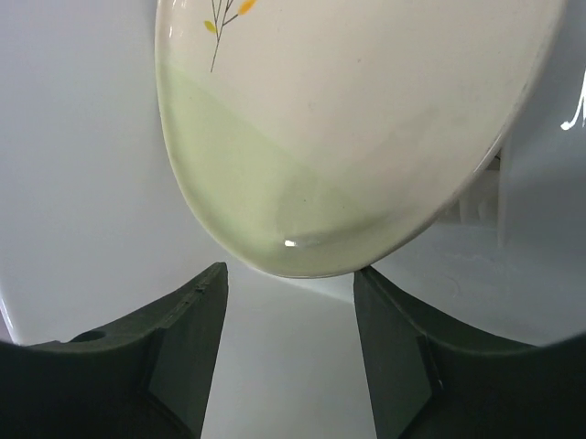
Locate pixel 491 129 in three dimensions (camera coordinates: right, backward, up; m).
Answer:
(0.056, -0.101, 0.027)

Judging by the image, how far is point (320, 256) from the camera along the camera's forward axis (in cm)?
15.2

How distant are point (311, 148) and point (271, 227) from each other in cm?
4.5

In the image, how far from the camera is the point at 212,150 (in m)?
0.208

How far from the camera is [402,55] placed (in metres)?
0.122

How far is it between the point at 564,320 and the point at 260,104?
180 mm

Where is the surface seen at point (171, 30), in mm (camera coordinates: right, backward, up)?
(-74, -216, 117)

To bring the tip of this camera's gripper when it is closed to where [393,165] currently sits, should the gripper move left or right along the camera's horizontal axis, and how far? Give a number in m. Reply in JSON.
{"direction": "right", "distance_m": 0.037}

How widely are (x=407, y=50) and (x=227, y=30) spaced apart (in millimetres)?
107

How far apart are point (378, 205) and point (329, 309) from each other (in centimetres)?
15.4

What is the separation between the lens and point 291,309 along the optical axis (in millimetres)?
299

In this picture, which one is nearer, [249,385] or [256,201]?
[256,201]

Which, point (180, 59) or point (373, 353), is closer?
point (373, 353)

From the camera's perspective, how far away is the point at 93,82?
0.707 ft

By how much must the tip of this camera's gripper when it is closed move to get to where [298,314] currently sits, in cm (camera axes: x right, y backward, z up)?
(0.5, -14.6, -5.5)

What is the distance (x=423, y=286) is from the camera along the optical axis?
0.213 m

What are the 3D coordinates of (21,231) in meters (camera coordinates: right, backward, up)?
(-0.158, -0.207, -0.005)

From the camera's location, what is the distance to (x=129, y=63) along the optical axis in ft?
0.737

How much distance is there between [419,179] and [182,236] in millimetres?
184

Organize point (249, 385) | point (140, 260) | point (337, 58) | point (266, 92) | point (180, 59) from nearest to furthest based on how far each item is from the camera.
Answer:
point (337, 58) → point (266, 92) → point (180, 59) → point (140, 260) → point (249, 385)

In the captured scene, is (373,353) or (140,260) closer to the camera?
(373,353)

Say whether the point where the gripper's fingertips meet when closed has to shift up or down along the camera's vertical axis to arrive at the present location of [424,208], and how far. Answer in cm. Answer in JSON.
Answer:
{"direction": "up", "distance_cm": 2.4}

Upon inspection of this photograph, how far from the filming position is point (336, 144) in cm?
14.8

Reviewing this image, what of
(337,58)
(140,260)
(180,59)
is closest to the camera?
(337,58)

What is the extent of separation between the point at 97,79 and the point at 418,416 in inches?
9.47

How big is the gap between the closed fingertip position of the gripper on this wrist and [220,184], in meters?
0.081

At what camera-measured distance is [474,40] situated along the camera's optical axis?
4.09 inches
